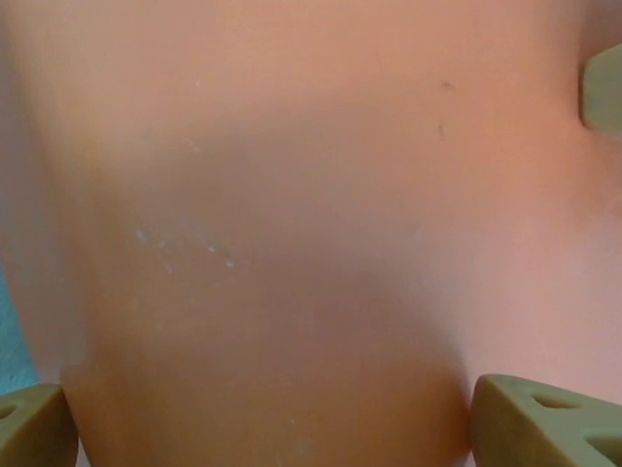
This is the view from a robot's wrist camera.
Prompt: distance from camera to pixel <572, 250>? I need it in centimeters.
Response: 12.3 cm

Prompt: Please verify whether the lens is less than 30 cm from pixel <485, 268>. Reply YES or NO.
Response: YES

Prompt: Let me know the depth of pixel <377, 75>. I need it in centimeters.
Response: 9.1 cm

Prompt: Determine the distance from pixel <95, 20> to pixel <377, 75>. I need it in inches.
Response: 1.8 in

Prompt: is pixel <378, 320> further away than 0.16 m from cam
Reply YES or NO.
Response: NO

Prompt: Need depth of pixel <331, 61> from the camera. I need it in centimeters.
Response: 8.6 cm

